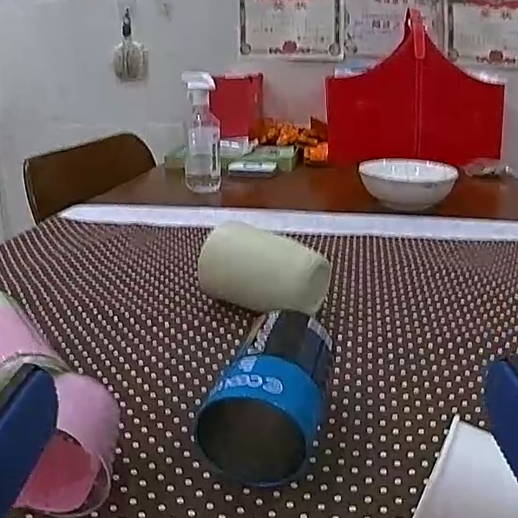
Between the white paper cup near column 475, row 511 and the image centre, which has the smaller pixel x-coordinate, the centre or the object?
A: the centre
B: the object

A: the centre

Counting pixel columns from the left edge, does the white paper cup near column 475, row 511 sit in a higher-numbered column than the pale green cup near column 263, row 269?
A: yes
B: no

A: yes

Does moving the pink cup near column 75, row 451 to the image centre require decreasing its x-coordinate?
A: no
B: yes

A: no

Would a robot be mistaken if it reported that the pale green cup near column 263, row 269 appears right of the pink cup near column 75, row 451 in the camera image?
A: no
B: yes

A: no

Would it be a mistake to say the pale green cup near column 263, row 269 is farther from the camera than the pink cup near column 75, row 451?
A: no
B: yes

A: no

